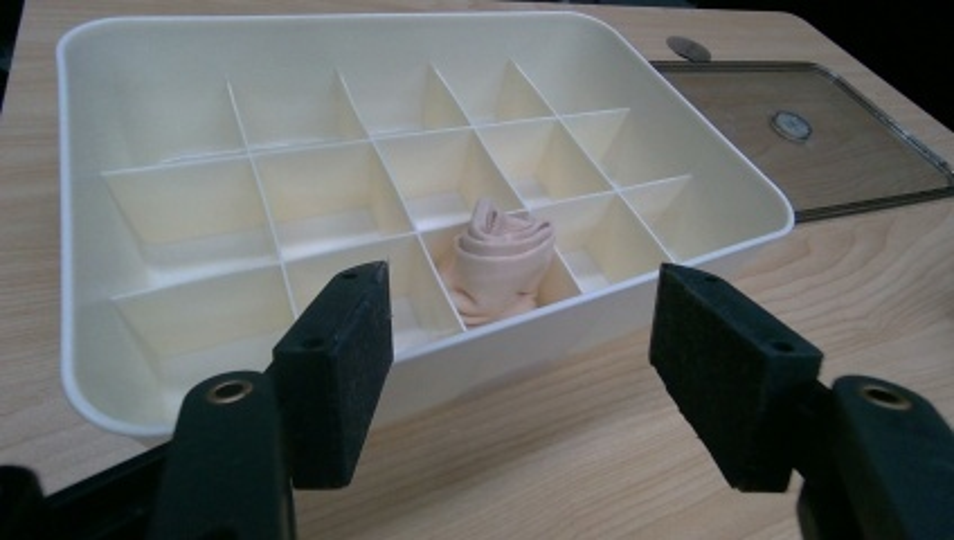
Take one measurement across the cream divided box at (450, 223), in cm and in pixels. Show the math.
Actual size ≈ 29.1 cm
Opposite edges: (62, 229), (793, 219)
Size in the image = sqrt((793 - 62)^2 + (229 - 219)^2) = 731 px
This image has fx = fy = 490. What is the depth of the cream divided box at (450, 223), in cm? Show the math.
Distance from the camera = focal length * actual size / size in the image = 490 * 29.1 / 731 = 19.5 cm
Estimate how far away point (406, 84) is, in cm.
29.9
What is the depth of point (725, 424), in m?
0.077
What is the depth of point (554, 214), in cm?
25.0
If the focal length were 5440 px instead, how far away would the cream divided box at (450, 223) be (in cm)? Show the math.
Distance from the camera = focal length * actual size / size in the image = 5440 * 29.1 / 731 = 216.6 cm
